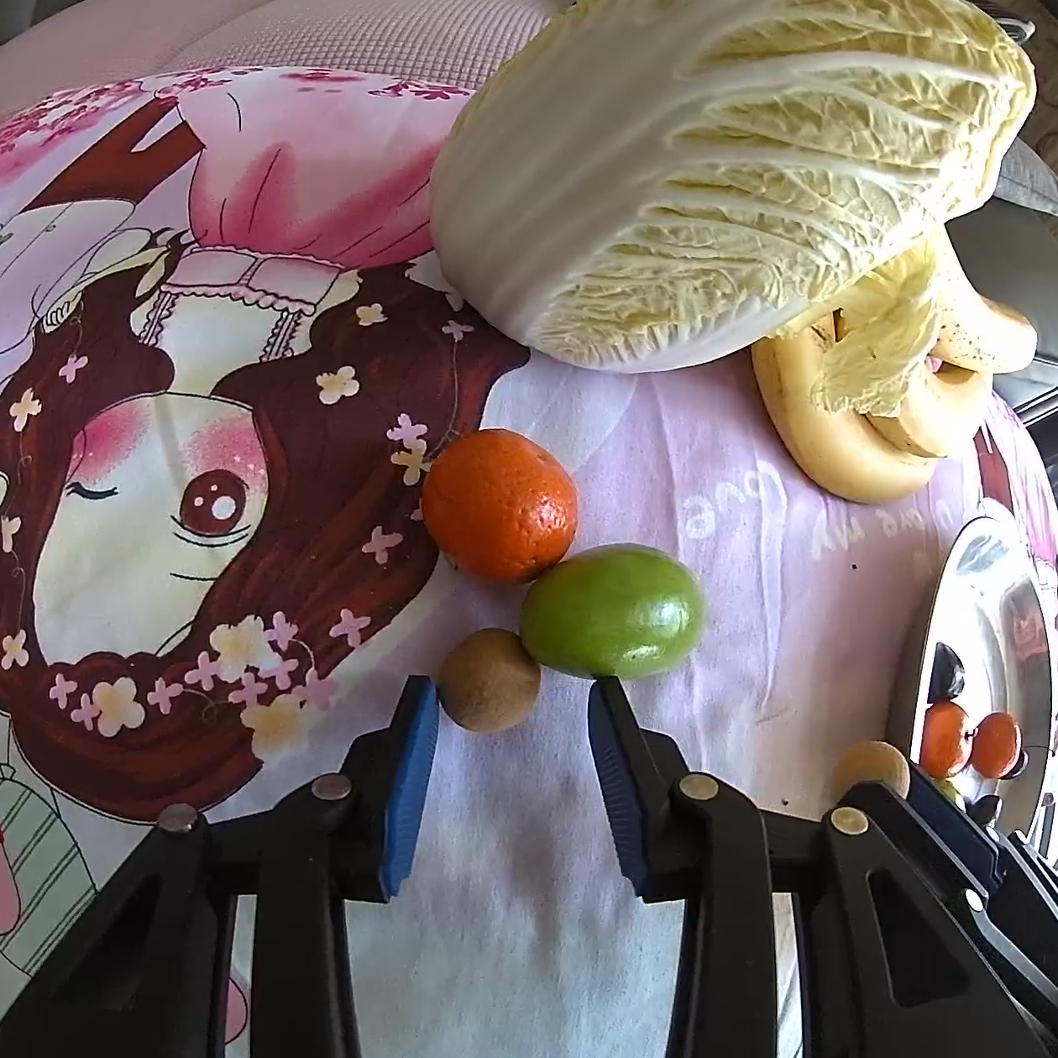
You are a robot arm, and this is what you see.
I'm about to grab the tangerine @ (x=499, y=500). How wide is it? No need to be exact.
It's about 4 centimeters across.
